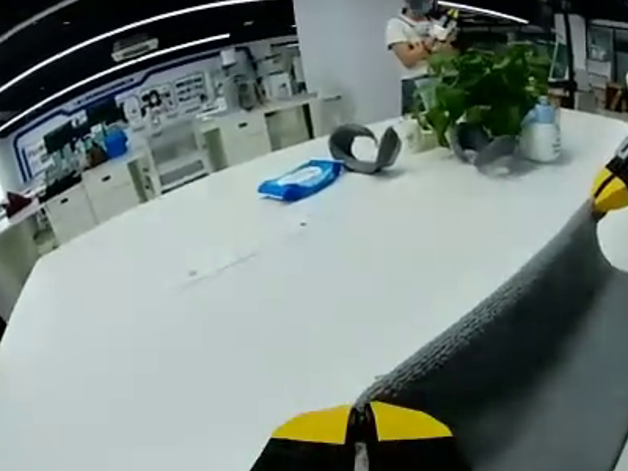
Prompt: Looking at this photo, what's the depth of the white table seen at x=197, y=327?
Response: Depth: 15.0 inches.

Prompt: What is the distance between the camera and the white bottle seen at x=544, y=131?
Response: Estimated at 23.4 inches.

Prompt: I want to know how far the white bottle seen at x=544, y=131 is from the spot at pixel x=283, y=35.
Response: Roughly 242.5 inches in a straight line.

Prompt: what is distance of the spot at pixel x=283, y=35 to the camera
Response: 216.2 inches or so.

Prompt: What's the depth to the spot at pixel x=118, y=190?
Response: It's 88.1 inches away.

